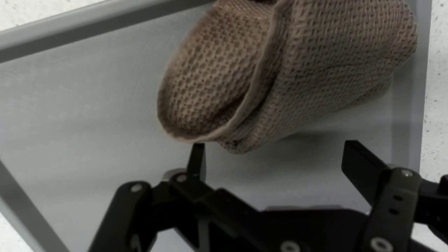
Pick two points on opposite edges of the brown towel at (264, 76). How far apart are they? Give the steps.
Actual size ≈ 15.9 cm
Opposite edges: (165, 76), (391, 76)
Size in the image = 391 - 165 = 226 px
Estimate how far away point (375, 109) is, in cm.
24.6
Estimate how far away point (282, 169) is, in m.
0.268
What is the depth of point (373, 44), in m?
0.155
